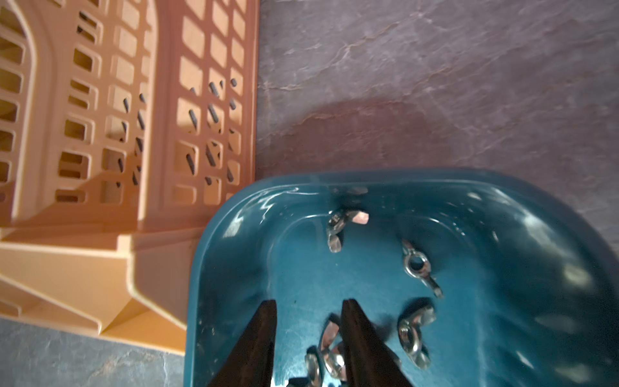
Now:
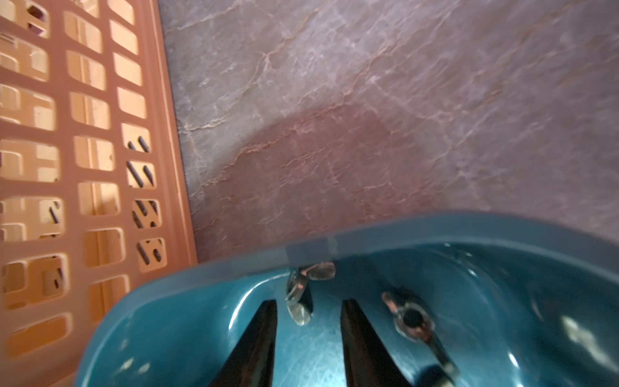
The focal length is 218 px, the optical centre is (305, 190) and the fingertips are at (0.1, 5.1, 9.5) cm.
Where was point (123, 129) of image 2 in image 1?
[231, 72]
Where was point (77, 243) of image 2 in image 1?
[203, 144]
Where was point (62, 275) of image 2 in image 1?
[194, 162]
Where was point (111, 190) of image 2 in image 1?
[220, 114]
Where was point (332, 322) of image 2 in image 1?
[355, 256]
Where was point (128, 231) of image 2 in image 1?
[224, 149]
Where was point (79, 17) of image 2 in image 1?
out of view
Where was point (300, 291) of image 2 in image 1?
[341, 226]
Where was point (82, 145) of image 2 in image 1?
[212, 75]
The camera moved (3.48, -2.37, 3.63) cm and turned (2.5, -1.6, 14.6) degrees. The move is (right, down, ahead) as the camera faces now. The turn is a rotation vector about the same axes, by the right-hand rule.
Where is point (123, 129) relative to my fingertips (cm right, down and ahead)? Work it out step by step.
Match in image 1: (231, 72)
Lens distortion: small
Without the rotation = (231, 72) rotated by (-2.5, 1.6, -14.6) degrees = (214, 106)
Disparity in x = 214 - 123 = 91 px
Pixels from centre = 214 - 305 = -91 px
Depth = (focal length * move right - pixels from centre * move ahead) / disparity = (218 * 3.48 - (-91) * 3.63) / 91 = (758.64 - (-330.33)) / 91 = 1088.97 / 91 = 12.0 cm
Right of the camera ≈ -10.1 cm
Down from the camera ≈ -3.1 cm
Offset = (right, down, depth) - fingertips = (-10.1, -3.1, 12.0) - (0.1, 5.1, 9.5) = (-10.2, -8.2, 2.5) cm
Between the fingers? no
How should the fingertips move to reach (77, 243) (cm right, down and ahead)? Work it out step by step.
Match in image 1: (203, 144)
Lens distortion: small
Without the rotation = (203, 144) rotated by (-2.5, 1.6, -14.6) degrees = (204, 180)
Disparity in x = 204 - 77 = 127 px
Pixels from centre = 204 - 305 = -101 px
Depth = (focal length * move right - pixels from centre * move ahead) / disparity = (218 * 3.48 - (-101) * 3.63) / 127 = (758.64 - (-366.63)) / 127 = 1125.27 / 127 = 8.9 cm
Right of the camera ≈ -9.4 cm
Down from the camera ≈ 2.0 cm
Offset = (right, down, depth) - fingertips = (-9.4, 2.0, 8.9) - (0.1, 5.1, 9.5) = (-9.5, -3.1, -0.6) cm
Between the fingers? no
